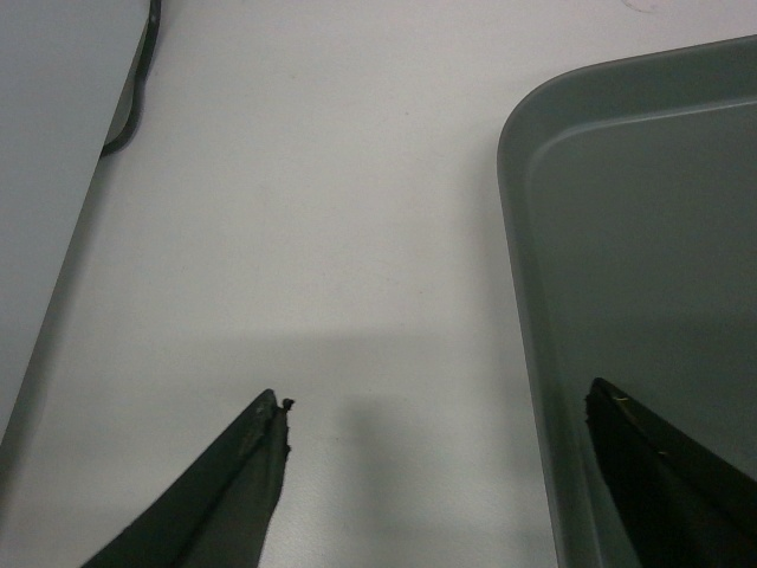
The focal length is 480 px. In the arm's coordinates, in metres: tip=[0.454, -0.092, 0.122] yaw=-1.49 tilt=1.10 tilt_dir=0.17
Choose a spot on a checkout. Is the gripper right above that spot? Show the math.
Checkout: at (331, 213)
Going straight down, the gripper lands at: (440, 433)
Offset right in the image ≈ -0.031 m
Offset up in the image ≈ 0.077 m
Image right, in the arm's axes = (cos(yaw), sin(yaw)) = (cos(-1.49), sin(-1.49)) = (0.081, -0.997)
Image up, in the arm's axes = (-sin(yaw), cos(yaw)) = (0.997, 0.081)
Move = offset right × image right + offset up × image up = -0.031 × (0.081, -0.997) + 0.077 × (0.997, 0.081) = (0.074, 0.037) m
New position = tip + move = (0.454, -0.092) + (0.074, 0.037) = (0.528, -0.055) m
Distance to move = √(0.074² + 0.037²) = 0.083 m
Lined up (within 0.02 m)? 0.083 ≥ 0.02, so no
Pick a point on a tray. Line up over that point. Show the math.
Tray: at (639, 236)
Going straight down, the gripper lands at: (440, 433)
Offset right in the image ≈ 0.059 m
Offset up in the image ≈ 0.047 m
Image right, in the arm's axes = (cos(yaw), sin(yaw)) = (cos(-1.49), sin(-1.49)) = (0.081, -0.997)
Image up, in the arm's axes = (-sin(yaw), cos(yaw)) = (0.997, 0.081)
Move = offset right × image right + offset up × image up = 0.059 × (0.081, -0.997) + 0.047 × (0.997, 0.081) = (0.052, -0.055) m
New position = tip + move = (0.454, -0.092) + (0.052, -0.055) = (0.506, -0.147) m
Distance to move = √(0.052² + (-0.055)²) = 0.076 m
Lined up before moving (within 0.02 m)? 0.076 ≥ 0.02, so no
